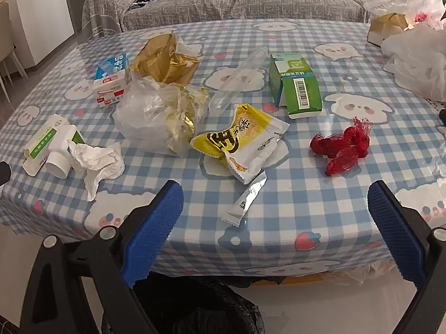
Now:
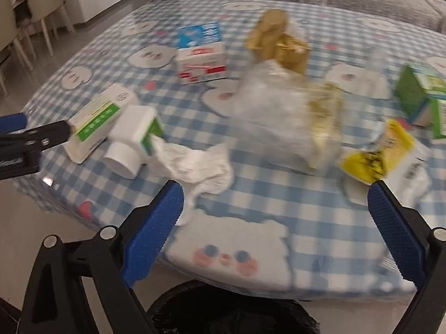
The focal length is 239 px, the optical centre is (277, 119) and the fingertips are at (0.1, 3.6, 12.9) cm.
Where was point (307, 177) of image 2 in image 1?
[176, 159]
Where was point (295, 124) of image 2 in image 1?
[153, 120]
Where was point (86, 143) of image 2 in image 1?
[36, 159]
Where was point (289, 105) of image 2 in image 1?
[149, 107]
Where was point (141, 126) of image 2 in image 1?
[66, 137]
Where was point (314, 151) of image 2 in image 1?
[168, 137]
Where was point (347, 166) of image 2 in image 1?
[198, 145]
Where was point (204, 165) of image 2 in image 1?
[100, 156]
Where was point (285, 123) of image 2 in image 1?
[146, 121]
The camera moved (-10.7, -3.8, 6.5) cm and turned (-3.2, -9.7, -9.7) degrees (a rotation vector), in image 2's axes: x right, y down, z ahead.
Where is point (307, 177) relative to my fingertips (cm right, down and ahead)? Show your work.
Same point in image 1: (176, 159)
Lens distortion: too large to triangulate
Depth ~ 21.4 cm
Right of the camera ~ 2.7 cm
Down from the camera ~ 5.4 cm
Offset = (right, down, depth) - fingertips = (2.7, 5.4, 21.4) - (0.1, 3.6, 12.9) = (2.6, 1.8, 8.5) cm
Between the fingers? no
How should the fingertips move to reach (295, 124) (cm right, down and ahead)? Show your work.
Same point in image 1: (153, 120)
Lens distortion: too large to triangulate
Depth ~ 19.0 cm
Right of the camera = (x - centre x) * depth / focal length = (295 - 277) * 19.0 / 239 = 1.4 cm
Down from the camera = (y - centre y) * depth / focal length = (124 - 119) * 19.0 / 239 = 0.4 cm
Offset = (right, down, depth) - fingertips = (1.4, 0.4, 19.0) - (0.1, 3.6, 12.9) = (1.3, -3.2, 6.1) cm
Between the fingers? no
